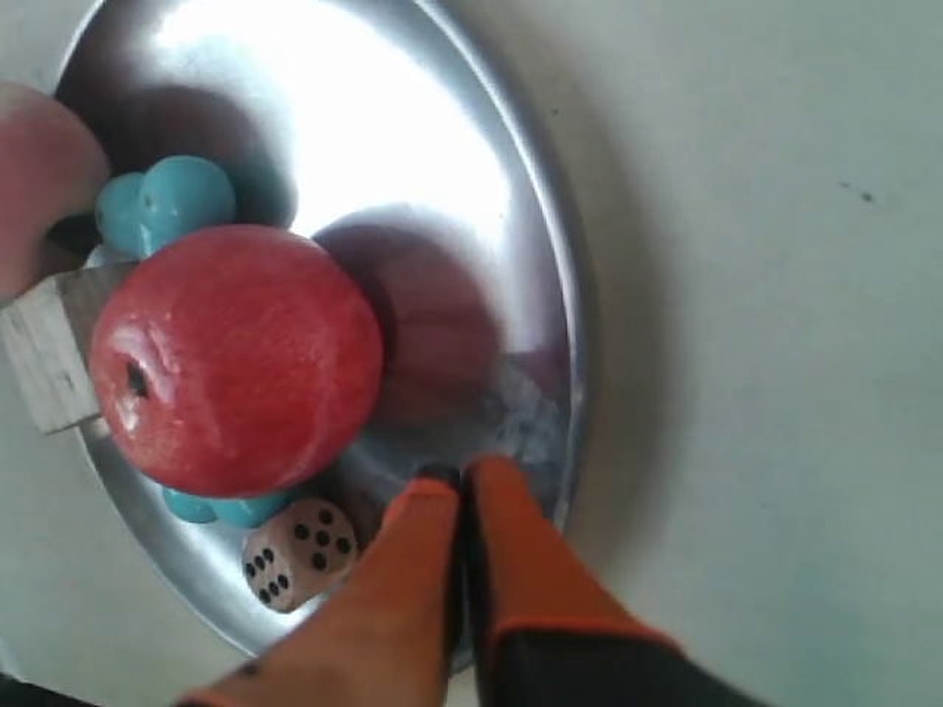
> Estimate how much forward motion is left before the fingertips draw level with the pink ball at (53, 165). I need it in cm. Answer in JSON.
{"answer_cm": 15.4}
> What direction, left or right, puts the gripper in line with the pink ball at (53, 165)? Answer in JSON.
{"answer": "left"}
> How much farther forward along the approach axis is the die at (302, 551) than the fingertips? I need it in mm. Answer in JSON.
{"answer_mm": 103}
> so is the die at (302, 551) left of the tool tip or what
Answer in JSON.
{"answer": true}
